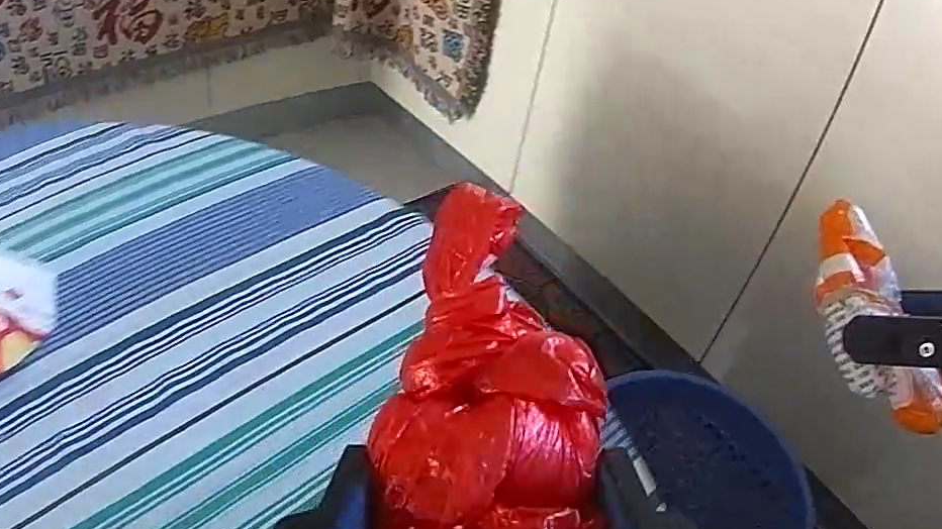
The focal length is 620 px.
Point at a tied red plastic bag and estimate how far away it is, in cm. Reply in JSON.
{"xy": [485, 525], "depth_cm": 9.9}
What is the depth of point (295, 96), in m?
1.080
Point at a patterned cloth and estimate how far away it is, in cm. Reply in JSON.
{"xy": [244, 302], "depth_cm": 26.7}
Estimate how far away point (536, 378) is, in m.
0.115
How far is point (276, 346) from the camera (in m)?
0.253
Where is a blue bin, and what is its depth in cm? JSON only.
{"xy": [722, 465], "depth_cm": 57.4}
